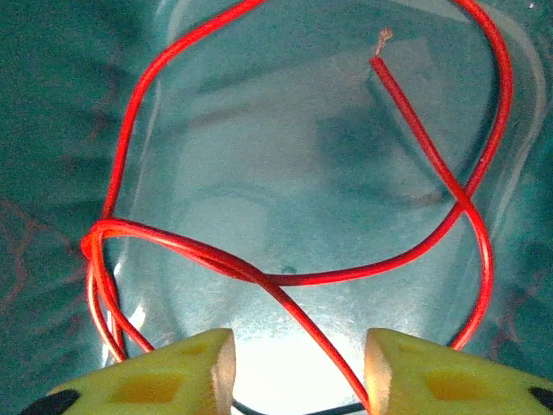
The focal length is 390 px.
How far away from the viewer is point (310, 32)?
127 mm

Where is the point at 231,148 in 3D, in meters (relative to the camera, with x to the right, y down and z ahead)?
(-0.016, -0.021, 0.139)

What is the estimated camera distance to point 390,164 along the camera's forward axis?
0.425 ft

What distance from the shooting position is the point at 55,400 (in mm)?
64

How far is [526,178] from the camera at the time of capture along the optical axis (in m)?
0.120

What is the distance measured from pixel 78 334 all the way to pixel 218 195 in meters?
0.078

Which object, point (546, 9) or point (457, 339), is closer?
point (546, 9)

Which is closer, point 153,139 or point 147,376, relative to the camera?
point 147,376

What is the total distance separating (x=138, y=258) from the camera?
15.3 centimetres

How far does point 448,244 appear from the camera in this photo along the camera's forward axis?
130mm

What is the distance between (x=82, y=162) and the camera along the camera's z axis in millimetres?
128

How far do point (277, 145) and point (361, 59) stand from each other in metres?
0.039

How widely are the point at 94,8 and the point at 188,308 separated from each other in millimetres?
106

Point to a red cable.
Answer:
(418, 127)

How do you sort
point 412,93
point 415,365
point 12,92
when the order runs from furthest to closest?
point 412,93 > point 12,92 > point 415,365

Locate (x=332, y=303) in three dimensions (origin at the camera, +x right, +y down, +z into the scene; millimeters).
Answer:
(20, 35, 142)

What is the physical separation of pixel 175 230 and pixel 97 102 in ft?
0.168

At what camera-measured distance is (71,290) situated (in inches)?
5.67
